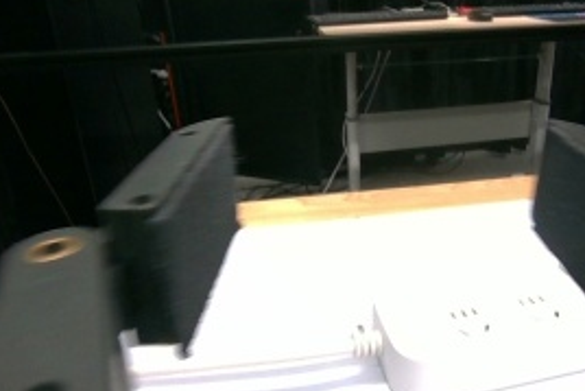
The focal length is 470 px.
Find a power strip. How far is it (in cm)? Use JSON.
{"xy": [474, 341], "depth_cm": 23.9}
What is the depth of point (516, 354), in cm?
24.1
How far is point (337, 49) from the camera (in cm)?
109.5
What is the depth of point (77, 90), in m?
1.243
